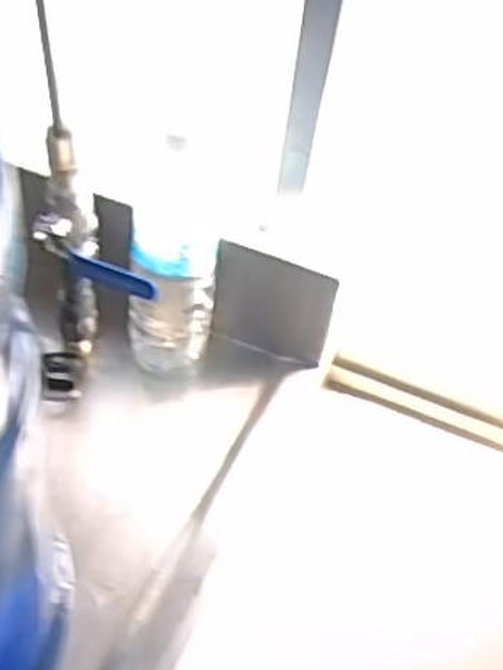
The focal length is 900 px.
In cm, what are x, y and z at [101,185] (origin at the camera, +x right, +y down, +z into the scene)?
(-10.5, -10.3, 63.0)

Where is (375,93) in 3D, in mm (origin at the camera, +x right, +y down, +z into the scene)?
(83, -161, 630)

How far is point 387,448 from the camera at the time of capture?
0.740 metres

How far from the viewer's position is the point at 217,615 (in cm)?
56.6

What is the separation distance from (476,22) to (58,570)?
0.419m

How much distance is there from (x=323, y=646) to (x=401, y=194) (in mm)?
329

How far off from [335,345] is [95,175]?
0.819 ft

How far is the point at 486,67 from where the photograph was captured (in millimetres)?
600

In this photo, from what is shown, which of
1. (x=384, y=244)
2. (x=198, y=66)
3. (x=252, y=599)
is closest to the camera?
(x=252, y=599)

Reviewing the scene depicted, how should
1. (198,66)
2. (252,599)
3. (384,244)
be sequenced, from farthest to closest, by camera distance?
(384,244), (198,66), (252,599)

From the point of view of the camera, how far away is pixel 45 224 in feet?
2.050

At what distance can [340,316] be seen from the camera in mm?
749

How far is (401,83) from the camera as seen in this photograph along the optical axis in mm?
621

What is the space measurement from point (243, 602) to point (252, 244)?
26.7 centimetres

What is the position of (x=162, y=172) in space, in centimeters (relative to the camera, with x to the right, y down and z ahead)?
(-6.4, -11.5, 64.8)

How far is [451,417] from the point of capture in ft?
2.446

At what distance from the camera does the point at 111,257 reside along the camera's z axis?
2.232ft

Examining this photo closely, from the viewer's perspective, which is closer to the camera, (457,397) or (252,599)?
(252,599)

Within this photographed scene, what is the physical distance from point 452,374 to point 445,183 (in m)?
0.157

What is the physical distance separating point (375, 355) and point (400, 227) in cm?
11.2

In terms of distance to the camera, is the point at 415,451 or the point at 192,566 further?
the point at 415,451

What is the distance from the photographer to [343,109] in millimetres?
643

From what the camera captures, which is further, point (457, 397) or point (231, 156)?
point (457, 397)
